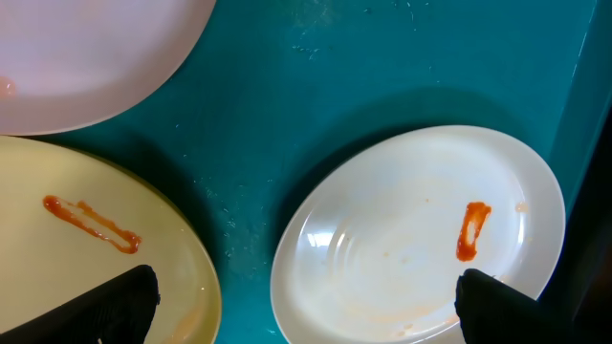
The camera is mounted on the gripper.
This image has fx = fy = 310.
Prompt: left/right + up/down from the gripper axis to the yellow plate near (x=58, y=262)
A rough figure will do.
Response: 14 cm to the left, 5 cm down

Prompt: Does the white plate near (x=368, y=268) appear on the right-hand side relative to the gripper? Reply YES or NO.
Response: YES

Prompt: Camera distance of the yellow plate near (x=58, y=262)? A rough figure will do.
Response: 17 cm

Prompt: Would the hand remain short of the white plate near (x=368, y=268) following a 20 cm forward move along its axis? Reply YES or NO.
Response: NO

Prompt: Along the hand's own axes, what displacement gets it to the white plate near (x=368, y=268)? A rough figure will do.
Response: 4 cm to the right, 7 cm down, 8 cm forward

